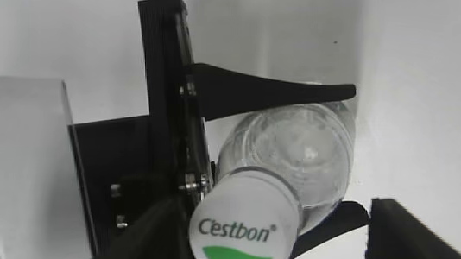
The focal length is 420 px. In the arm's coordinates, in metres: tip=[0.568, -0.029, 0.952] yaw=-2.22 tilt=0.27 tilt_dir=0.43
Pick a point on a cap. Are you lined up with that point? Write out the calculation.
Cap: at (243, 239)
Spot straight below the gripper: (274, 232)
Offset right in the image ≈ -0.007 m
Offset up in the image ≈ -0.002 m
Image right, in the arm's axes = (cos(yaw), sin(yaw)) = (cos(-2.22), sin(-2.22)) = (-0.605, -0.797)
Image up, in the arm's axes = (-sin(yaw), cos(yaw)) = (0.797, -0.605)
Move = offset right · image right + offset up · image up = -0.007 · (-0.605, -0.797) + (-0.002) · (0.797, -0.605) = (0.003, 0.007) m
Target = tip + move = (0.568, -0.029) + (0.003, 0.007) = (0.571, -0.022) m
Distance to move = √(0.003² + 0.007²) = 0.008 m
Lined up (within 0.02 m)? 0.008 < 0.02, so yes
